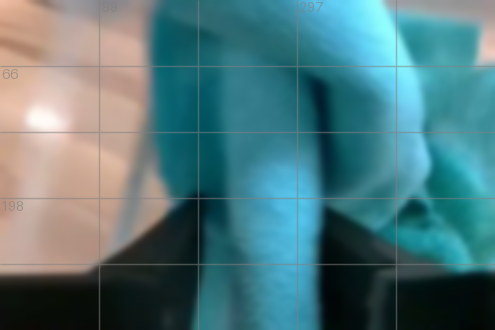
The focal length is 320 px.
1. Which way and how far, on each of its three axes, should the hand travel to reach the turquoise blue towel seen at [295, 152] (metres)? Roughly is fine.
right 0.01 metres; up 0.03 metres; back 0.02 metres
